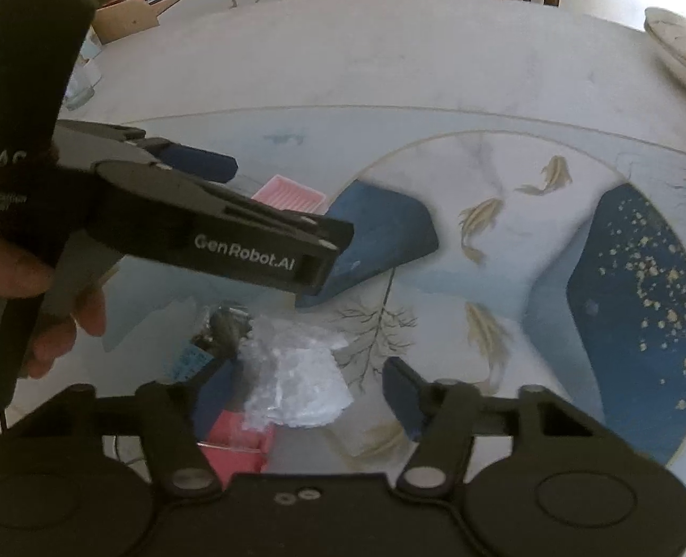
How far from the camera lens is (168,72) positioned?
379mm

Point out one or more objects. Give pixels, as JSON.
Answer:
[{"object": "crumpled clear plastic bag", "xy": [297, 381]}]

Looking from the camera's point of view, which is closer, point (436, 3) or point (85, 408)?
point (85, 408)

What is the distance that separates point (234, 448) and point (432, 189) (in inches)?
6.83

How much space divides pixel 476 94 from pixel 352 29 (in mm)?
178

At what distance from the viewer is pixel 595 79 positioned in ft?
0.887

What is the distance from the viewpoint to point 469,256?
19.6 cm

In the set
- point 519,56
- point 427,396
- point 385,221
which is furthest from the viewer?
point 519,56

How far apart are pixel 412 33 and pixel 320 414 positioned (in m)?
0.369

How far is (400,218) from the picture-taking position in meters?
0.216

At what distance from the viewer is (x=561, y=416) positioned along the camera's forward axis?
7.4 centimetres

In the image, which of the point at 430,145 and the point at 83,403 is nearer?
the point at 83,403

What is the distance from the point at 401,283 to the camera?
0.194m

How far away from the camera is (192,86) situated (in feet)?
1.144

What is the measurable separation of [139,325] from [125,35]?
63.1 centimetres

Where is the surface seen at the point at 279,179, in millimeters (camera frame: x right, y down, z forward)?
(-41, -64, 246)

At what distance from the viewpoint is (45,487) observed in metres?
0.043

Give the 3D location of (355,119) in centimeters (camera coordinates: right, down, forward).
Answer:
(1.1, -11.5, 27.0)
